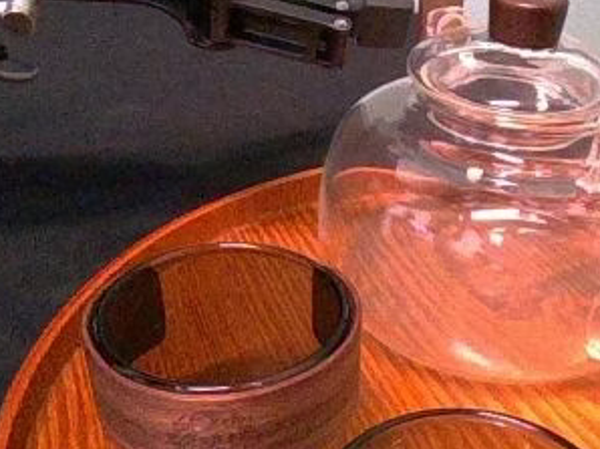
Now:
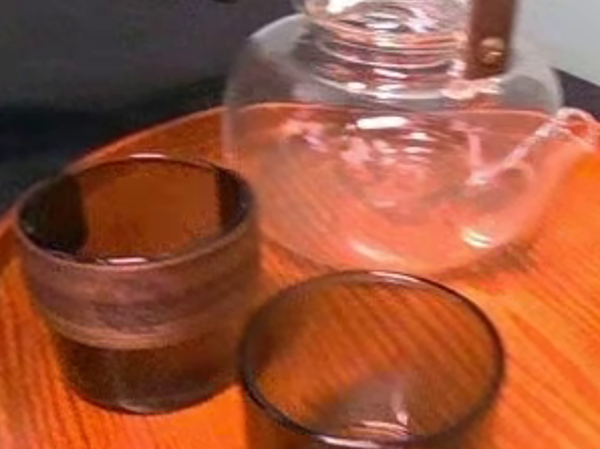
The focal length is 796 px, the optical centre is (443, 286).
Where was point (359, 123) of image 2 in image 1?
[473, 212]
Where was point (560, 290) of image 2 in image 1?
out of view
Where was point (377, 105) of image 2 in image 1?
[495, 193]
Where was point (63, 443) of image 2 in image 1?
out of view
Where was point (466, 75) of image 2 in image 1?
out of view
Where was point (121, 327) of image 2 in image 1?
out of view
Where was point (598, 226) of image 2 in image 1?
out of view
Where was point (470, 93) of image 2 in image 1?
out of view
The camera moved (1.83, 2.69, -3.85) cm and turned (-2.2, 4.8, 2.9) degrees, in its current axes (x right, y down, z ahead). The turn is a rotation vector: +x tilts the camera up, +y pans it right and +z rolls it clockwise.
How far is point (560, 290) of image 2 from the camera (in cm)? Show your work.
Same point in image 1: out of view, so can't triangulate
Estimated depth: about 32.5 cm
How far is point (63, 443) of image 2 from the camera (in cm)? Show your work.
Same point in image 1: out of view, so can't triangulate
Estimated depth: about 24.0 cm
